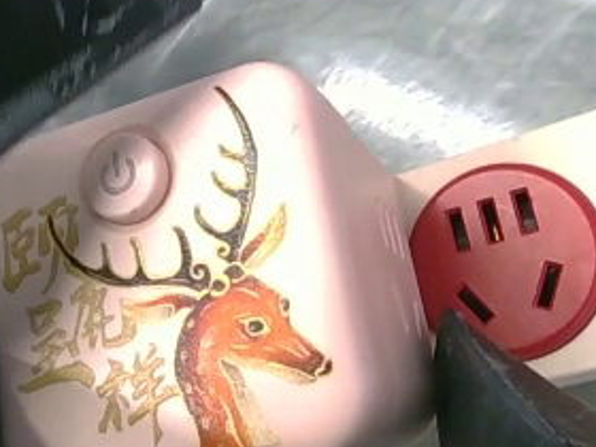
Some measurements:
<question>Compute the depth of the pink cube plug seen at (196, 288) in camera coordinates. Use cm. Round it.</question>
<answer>Looks like 11 centimetres.</answer>
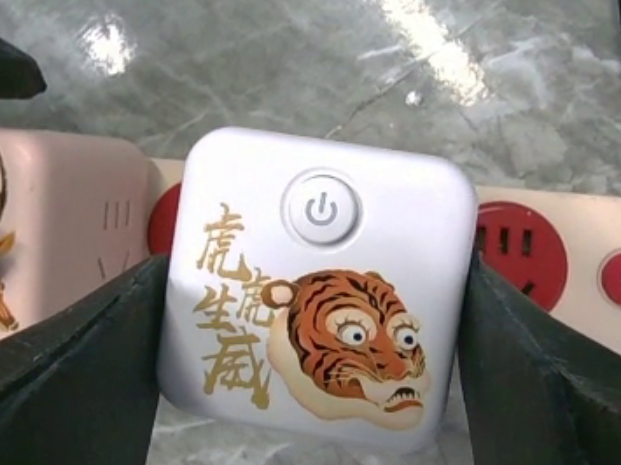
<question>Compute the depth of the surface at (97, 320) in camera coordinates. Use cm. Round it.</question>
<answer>Looks like 11 centimetres.</answer>
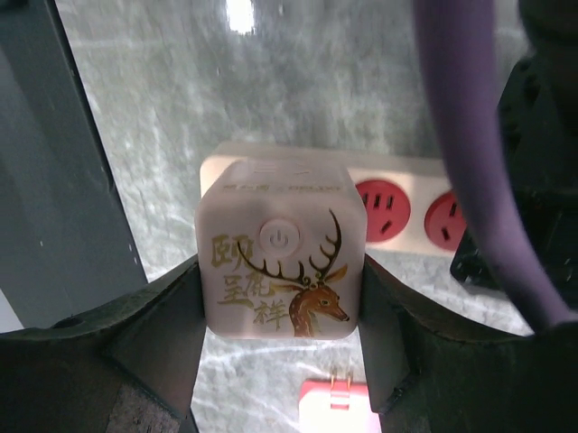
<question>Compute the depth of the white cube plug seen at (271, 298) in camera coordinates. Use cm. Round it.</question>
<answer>Looks like 12 centimetres.</answer>
